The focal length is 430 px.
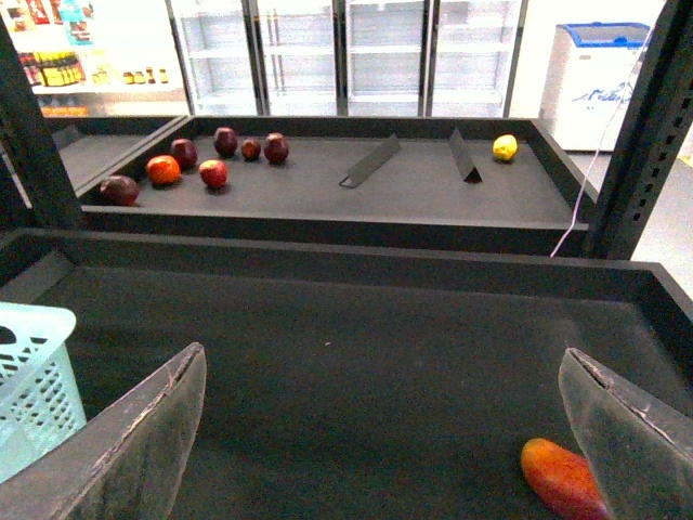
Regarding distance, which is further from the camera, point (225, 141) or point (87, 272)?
point (225, 141)

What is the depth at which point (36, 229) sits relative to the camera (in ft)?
2.944

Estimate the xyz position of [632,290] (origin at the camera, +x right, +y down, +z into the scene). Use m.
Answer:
(0.502, 0.045, 0.749)

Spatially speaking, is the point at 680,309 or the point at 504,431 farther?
the point at 680,309

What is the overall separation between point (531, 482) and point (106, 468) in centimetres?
53.4

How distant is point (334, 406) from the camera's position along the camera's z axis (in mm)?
592

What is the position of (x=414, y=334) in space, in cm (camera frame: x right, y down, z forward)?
(11.1, 11.3, 70.9)

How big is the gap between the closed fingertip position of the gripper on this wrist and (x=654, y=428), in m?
0.053

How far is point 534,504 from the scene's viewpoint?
0.469 meters

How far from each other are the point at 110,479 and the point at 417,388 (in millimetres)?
586

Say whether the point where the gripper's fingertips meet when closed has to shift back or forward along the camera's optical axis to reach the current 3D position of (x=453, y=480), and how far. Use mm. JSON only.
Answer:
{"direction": "forward", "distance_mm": 398}

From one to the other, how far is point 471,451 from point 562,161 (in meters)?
0.896

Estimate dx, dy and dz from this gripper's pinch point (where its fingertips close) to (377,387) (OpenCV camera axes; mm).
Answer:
(36, 153, 519)

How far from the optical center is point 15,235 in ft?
2.800

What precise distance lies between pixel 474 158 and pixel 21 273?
1203mm

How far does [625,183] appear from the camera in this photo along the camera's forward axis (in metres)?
0.710

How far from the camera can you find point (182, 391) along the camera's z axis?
85 mm

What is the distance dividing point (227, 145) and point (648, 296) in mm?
1204

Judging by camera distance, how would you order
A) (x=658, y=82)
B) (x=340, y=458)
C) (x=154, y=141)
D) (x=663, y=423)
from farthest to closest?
(x=154, y=141) → (x=658, y=82) → (x=340, y=458) → (x=663, y=423)

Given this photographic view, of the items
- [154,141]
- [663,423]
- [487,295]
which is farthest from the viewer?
[154,141]

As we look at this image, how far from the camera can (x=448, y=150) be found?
1.417 metres

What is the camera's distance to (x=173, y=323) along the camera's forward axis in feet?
2.450

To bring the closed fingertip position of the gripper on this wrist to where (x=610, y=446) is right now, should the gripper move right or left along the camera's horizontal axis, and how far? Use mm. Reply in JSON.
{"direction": "right", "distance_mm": 44}

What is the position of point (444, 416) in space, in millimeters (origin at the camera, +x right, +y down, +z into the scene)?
(131, 202, 574)

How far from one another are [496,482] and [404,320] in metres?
0.302

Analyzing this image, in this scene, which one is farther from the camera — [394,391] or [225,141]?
[225,141]

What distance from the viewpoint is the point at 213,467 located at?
51.8 cm
